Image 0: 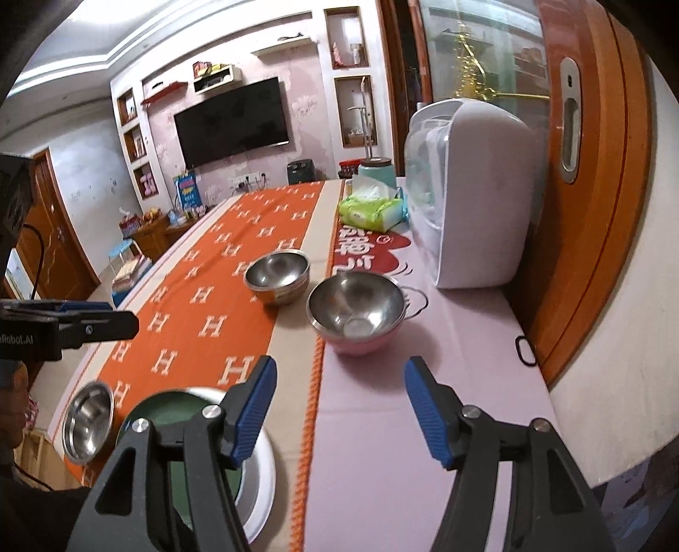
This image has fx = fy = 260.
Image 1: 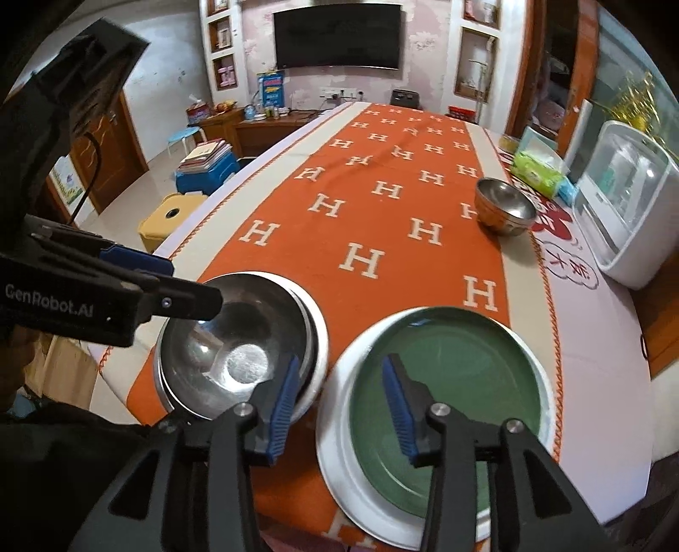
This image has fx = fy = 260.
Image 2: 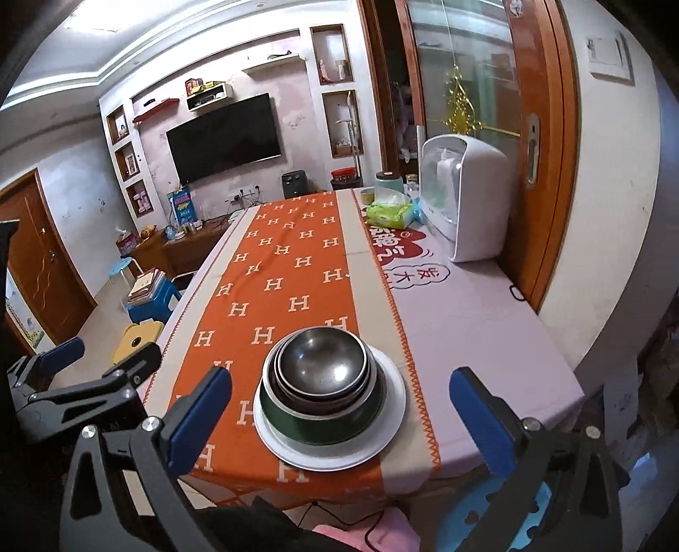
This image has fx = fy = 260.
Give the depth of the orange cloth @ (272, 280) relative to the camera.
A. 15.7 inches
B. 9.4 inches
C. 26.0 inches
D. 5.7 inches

C

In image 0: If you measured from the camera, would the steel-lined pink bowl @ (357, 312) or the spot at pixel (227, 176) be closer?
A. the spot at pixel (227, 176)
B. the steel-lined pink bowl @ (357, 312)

B

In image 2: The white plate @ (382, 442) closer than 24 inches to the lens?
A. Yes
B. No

A

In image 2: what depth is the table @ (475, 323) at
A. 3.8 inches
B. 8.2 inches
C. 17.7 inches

C

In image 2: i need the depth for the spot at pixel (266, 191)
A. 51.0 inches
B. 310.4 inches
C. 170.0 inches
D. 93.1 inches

D

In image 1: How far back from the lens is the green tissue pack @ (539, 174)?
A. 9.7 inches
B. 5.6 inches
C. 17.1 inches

C

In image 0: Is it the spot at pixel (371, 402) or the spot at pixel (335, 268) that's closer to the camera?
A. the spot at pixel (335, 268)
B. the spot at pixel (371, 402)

B

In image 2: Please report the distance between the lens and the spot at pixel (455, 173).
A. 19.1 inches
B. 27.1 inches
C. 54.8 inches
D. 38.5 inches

A

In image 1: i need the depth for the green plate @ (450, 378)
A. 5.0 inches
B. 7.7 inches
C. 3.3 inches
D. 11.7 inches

B

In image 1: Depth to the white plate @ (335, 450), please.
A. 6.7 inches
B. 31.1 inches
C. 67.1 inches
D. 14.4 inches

A

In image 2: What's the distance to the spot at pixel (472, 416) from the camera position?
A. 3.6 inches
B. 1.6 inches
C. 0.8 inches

A

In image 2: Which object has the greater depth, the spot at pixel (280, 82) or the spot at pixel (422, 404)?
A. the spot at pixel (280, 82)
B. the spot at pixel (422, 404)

A

